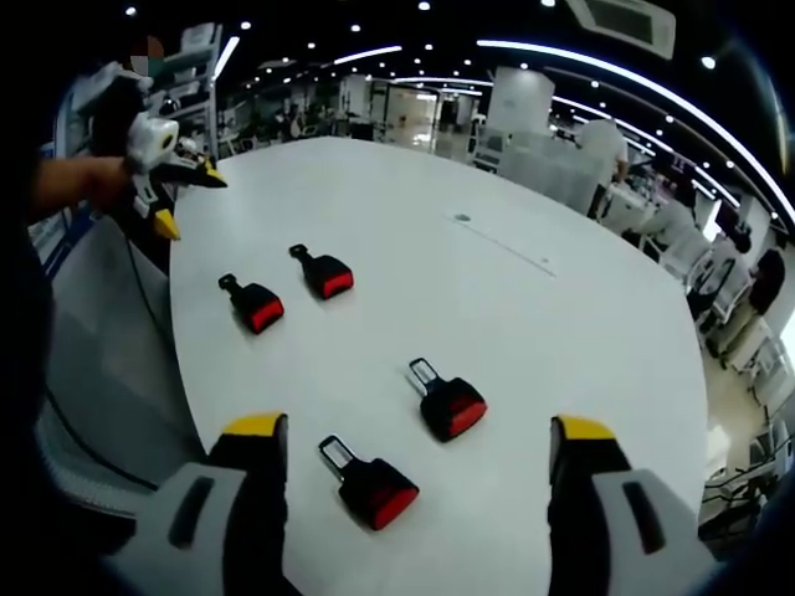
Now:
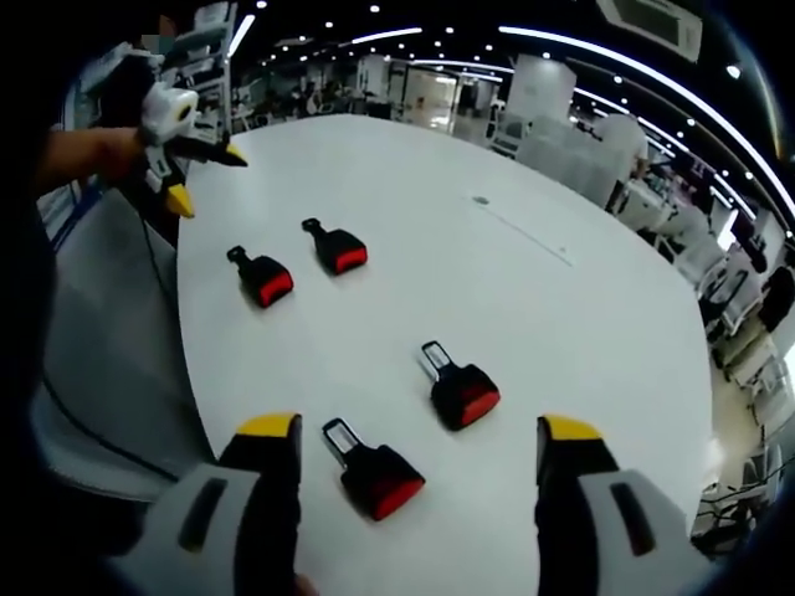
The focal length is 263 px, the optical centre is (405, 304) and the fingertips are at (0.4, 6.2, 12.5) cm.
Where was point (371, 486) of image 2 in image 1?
[368, 498]
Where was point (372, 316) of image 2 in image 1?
[360, 337]
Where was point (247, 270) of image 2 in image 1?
[239, 297]
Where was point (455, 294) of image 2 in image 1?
[439, 312]
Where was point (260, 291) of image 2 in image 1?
[252, 317]
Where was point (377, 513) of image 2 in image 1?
[375, 523]
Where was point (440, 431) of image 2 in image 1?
[430, 443]
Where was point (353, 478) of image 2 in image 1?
[350, 491]
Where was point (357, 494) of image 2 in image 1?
[355, 506]
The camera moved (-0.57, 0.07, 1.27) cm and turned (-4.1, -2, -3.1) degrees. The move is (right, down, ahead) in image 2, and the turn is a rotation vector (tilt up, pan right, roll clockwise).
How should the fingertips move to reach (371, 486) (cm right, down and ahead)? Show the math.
Match in image 1: (368, 498)
Lens distortion: too large to triangulate
Depth ≈ 15.0 cm
Right of the camera ≈ -2.4 cm
Down from the camera ≈ 12.7 cm
From the fingertips = (right, down, depth) − fingertips = (-2.4, 12.7, 15.0) − (0.4, 6.2, 12.5) = (-2.8, 6.5, 2.5) cm
If I closed now, would that point be between the fingertips? no
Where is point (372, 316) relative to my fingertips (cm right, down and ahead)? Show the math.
Match in image 1: (360, 337)
Lens distortion: small
With the camera's turn undone = (360, 337) rotated by (4.1, 2, 3.1) degrees = (368, 316)
Disparity in x = 368 − 372 = -4 px, too small to triangulate
Depth ≈ 28.7 cm
Right of the camera = (x − centre x) × depth / focal length = (372 − 405) × 28.7 / 263 = -3.6 cm
Down from the camera = (y − centre y) × depth / focal length = (316 − 304) × 28.7 / 263 = 1.3 cm
From the fingertips = (right, down, depth) − fingertips = (-3.6, 1.3, 28.7) − (0.4, 6.2, 12.5) = (-4.0, -4.9, 16.2) cm
If I closed now, would that point be between the fingertips? no
